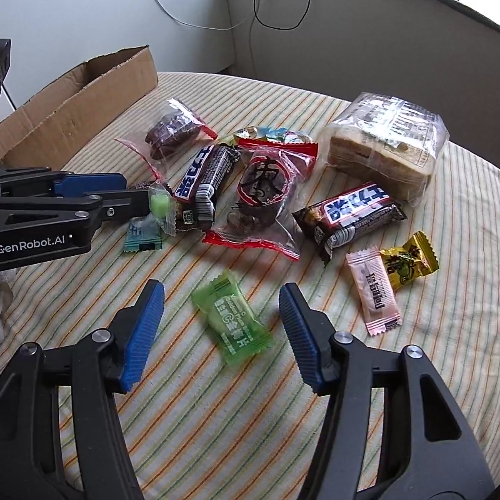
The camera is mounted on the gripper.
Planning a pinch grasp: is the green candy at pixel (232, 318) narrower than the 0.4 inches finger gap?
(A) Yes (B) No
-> B
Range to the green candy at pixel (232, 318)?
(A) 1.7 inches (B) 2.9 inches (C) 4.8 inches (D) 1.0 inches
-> C
